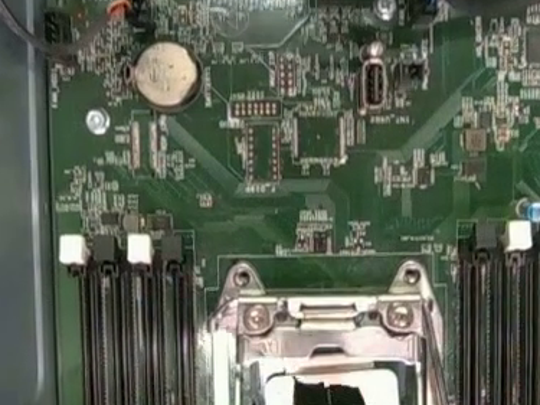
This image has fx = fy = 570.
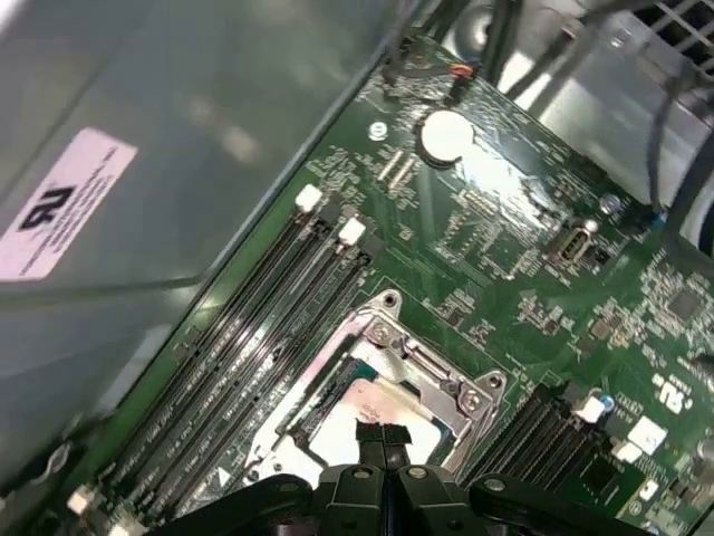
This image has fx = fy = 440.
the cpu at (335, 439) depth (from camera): 0.180 metres.
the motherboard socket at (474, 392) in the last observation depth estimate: 0.183 metres.
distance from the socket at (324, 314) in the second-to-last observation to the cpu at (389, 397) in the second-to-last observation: 0.034 metres.
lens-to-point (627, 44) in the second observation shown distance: 0.194 metres.
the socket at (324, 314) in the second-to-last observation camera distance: 0.186 metres.
